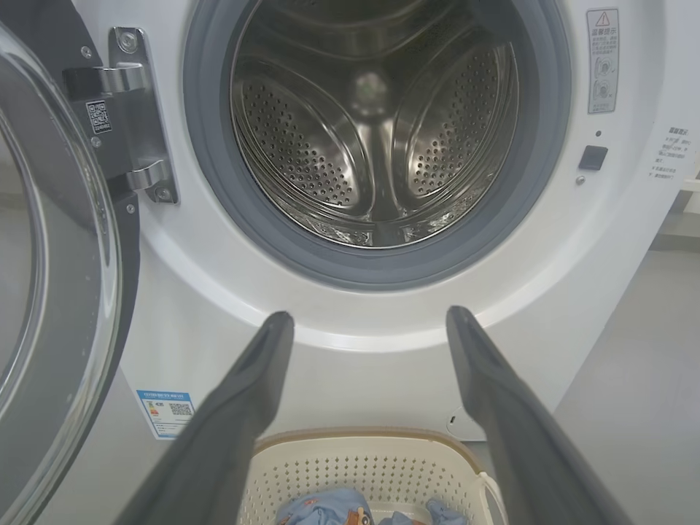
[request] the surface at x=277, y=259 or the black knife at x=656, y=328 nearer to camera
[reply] Not in this picture
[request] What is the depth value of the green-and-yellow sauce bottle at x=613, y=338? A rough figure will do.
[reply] Not visible
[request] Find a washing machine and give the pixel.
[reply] x=205, y=327
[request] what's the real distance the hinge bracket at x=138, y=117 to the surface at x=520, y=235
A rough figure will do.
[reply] Approx. 36 cm
